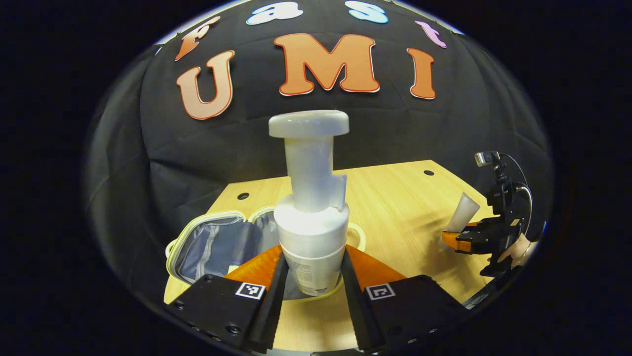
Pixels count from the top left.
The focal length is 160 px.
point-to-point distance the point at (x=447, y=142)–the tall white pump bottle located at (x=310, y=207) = 0.999 meters
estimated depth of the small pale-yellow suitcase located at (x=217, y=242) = 0.361 meters
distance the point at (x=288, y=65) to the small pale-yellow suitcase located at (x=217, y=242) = 0.682 meters
